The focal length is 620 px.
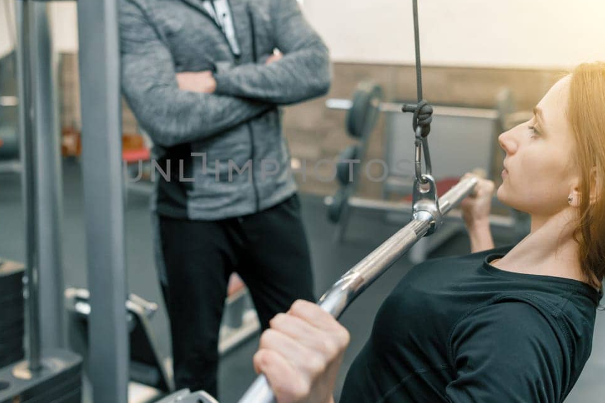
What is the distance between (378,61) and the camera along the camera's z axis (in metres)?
4.13

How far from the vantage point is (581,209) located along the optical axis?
57 cm

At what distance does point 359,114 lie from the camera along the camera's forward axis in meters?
3.07

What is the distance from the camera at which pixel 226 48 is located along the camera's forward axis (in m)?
1.33

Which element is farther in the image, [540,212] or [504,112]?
[504,112]

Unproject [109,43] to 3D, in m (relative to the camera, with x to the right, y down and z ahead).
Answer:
(-0.35, -0.29, 1.11)

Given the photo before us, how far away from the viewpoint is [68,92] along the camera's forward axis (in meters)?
5.39

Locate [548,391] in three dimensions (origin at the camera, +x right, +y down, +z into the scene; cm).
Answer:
(20, 16, 54)

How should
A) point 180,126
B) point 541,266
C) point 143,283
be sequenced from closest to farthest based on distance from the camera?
point 541,266
point 180,126
point 143,283

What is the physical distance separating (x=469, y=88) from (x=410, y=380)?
3572mm

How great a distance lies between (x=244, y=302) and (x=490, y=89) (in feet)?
7.60

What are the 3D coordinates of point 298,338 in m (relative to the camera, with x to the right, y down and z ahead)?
(0.00, 0.10, 0.46)

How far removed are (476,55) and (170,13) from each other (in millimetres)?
3043

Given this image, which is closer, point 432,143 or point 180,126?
point 180,126

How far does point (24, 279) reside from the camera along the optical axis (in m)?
1.26

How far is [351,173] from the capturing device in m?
2.93

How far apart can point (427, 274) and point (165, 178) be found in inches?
30.3

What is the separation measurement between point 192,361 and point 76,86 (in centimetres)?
467

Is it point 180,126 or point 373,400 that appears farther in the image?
point 180,126

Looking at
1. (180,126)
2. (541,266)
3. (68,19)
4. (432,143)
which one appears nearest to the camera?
(541,266)

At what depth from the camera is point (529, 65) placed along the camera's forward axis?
382 cm

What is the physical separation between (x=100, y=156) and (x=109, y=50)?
0.20 meters

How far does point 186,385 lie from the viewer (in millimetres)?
1402
